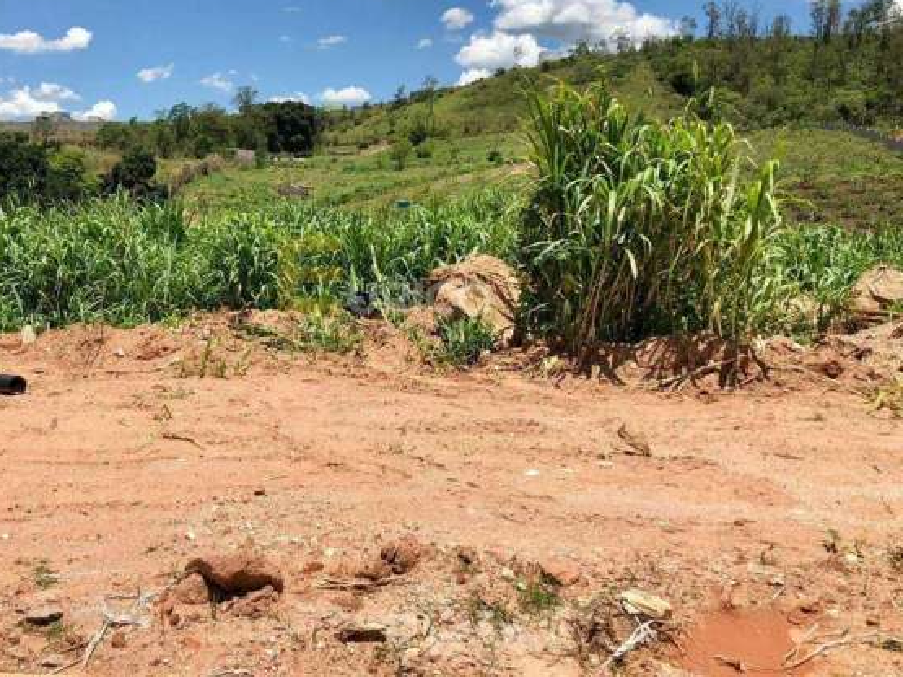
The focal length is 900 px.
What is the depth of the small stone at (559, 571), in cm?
257.2
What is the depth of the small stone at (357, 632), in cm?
235.9
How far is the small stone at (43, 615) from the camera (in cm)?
248.8
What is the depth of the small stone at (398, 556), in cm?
267.8
